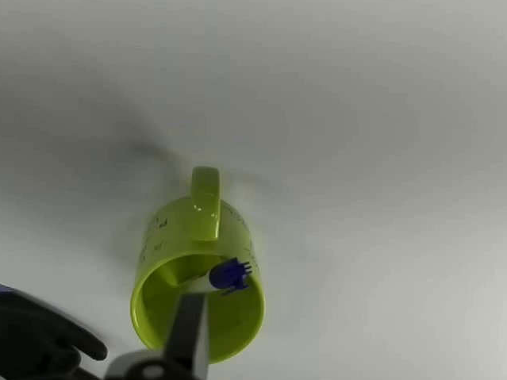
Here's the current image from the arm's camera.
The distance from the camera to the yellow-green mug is 36.0 centimetres.
